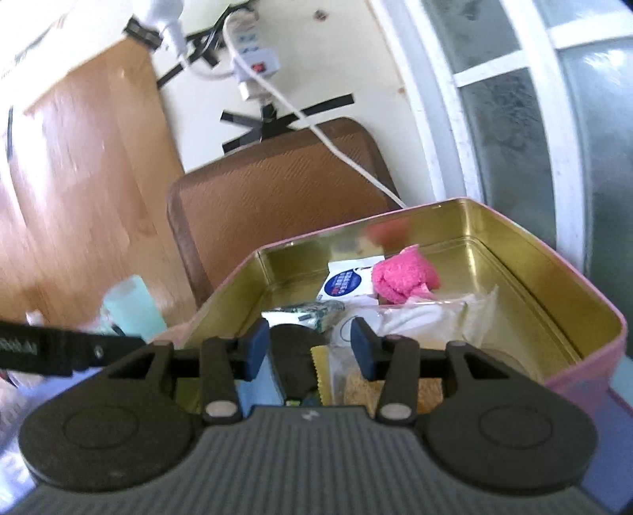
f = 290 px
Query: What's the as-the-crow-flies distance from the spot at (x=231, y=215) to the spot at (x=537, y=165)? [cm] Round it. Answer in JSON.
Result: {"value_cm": 45}
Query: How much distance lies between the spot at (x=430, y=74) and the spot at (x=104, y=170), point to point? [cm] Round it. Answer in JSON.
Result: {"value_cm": 59}
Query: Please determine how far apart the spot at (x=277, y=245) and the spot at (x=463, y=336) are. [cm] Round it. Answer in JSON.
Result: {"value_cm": 30}
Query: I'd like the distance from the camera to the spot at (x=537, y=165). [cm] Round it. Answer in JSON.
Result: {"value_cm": 28}
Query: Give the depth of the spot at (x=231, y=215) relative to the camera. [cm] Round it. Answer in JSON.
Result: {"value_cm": 45}
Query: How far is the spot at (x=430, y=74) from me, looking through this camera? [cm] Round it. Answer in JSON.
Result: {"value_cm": 40}
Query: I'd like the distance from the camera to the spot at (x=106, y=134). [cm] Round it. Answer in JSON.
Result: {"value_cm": 40}
